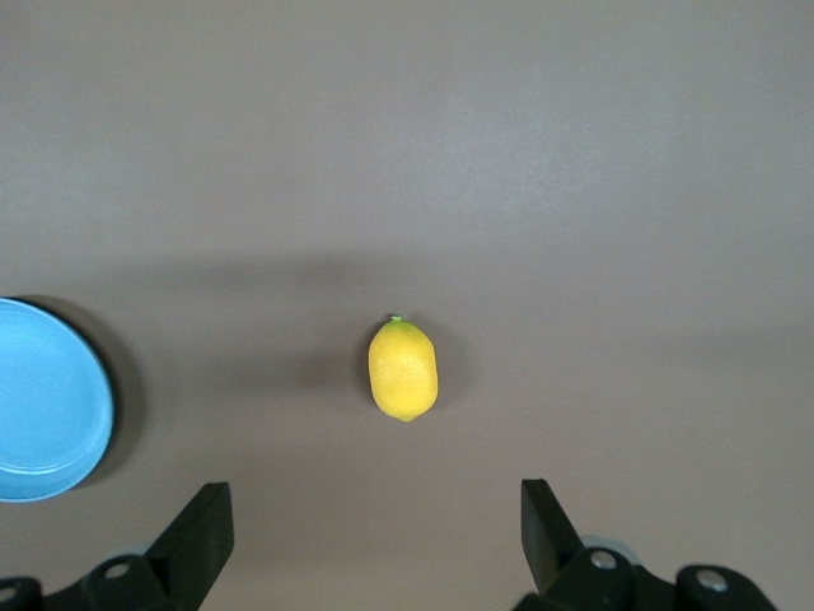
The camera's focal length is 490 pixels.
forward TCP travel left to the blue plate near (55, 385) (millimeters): 301
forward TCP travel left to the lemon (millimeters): 246
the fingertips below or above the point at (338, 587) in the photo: above
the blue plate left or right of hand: left
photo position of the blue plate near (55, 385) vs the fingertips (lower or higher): higher
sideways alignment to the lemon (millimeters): 7 right
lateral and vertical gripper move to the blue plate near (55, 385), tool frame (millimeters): 325 left, then 49 down
